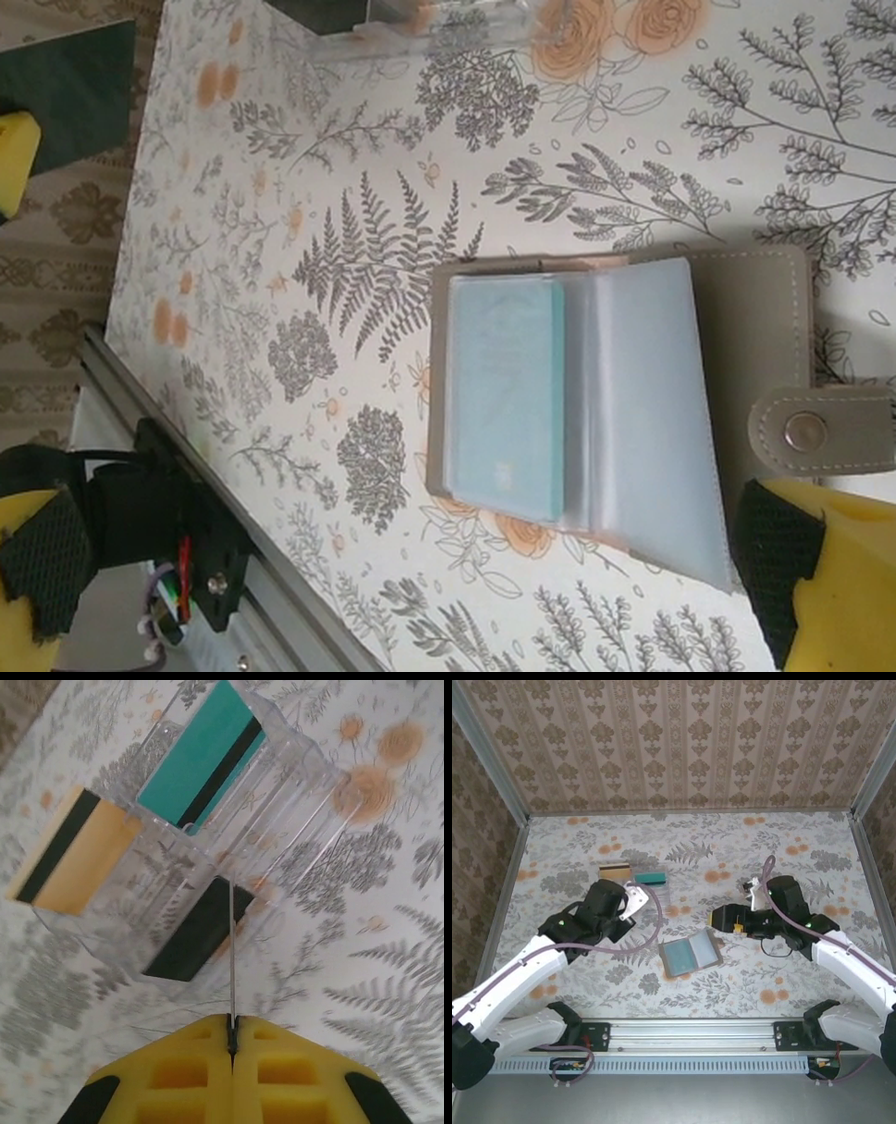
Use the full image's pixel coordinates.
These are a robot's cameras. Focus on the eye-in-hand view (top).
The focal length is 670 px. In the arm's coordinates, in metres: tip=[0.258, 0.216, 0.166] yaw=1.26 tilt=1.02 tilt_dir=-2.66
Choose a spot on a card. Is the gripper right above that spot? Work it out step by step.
Card: at (68, 92)
Spot straight below the gripper: (754, 458)
Offset right in the picture: about -0.193 m
Offset up in the picture: about 0.137 m
Picture right, in the arm's axes = (cos(yaw), sin(yaw)) = (cos(1.26), sin(1.26)) = (0.306, 0.952)
Picture up, in the arm's axes = (-sin(yaw), cos(yaw)) = (-0.952, 0.306)
Move = offset right * picture right + offset up * picture up = -0.193 * (0.306, 0.952) + 0.137 * (-0.952, 0.306) = (-0.189, -0.142) m
New position = tip + move = (0.258, 0.216) + (-0.189, -0.142) = (0.069, 0.074) m
Length of the move = sqrt((-0.189)^2 + (-0.142)^2) = 0.236 m
Lined up (within 0.02 m)? 0.236 >= 0.02, so no
